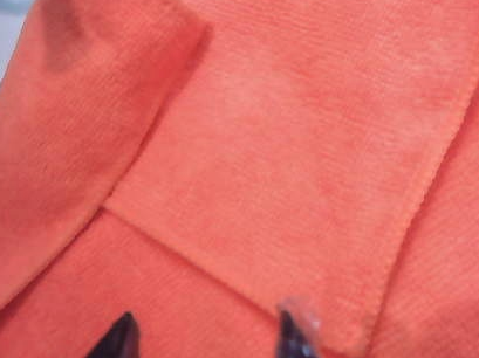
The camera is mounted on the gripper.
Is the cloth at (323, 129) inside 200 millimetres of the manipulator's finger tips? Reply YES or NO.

YES

